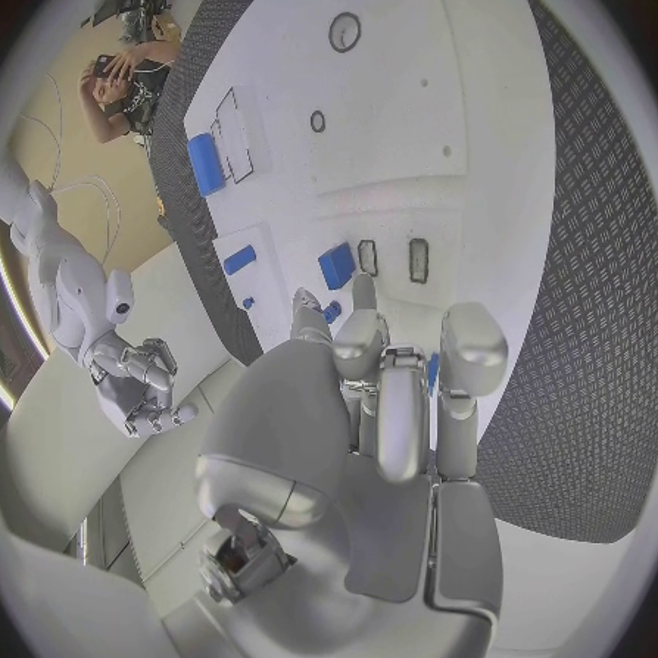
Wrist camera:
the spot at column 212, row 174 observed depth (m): 0.182
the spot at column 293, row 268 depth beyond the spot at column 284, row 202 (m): 0.038
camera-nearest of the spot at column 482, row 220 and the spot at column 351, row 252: spot at column 482, row 220
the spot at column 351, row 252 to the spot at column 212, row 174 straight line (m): 0.180
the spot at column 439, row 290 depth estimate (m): 0.117
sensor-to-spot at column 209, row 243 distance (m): 0.317
